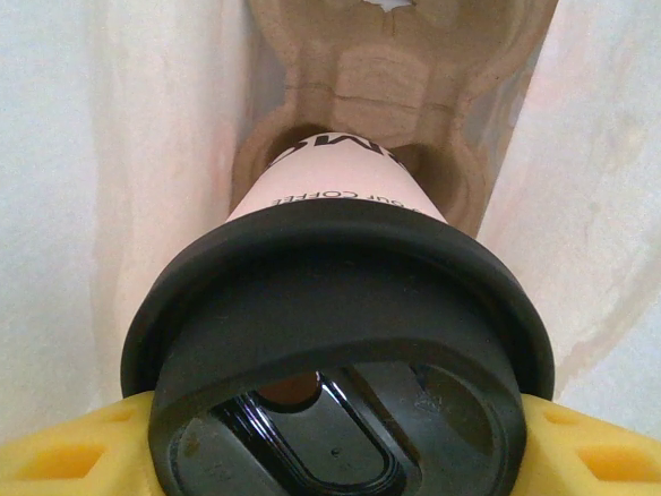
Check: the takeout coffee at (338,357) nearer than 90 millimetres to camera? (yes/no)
Yes

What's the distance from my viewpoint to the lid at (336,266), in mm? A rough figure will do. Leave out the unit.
76

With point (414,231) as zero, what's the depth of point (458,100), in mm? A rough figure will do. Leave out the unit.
95

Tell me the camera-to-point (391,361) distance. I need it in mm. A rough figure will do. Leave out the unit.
65

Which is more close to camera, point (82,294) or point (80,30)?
point (80,30)

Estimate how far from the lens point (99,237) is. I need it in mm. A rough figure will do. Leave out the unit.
227

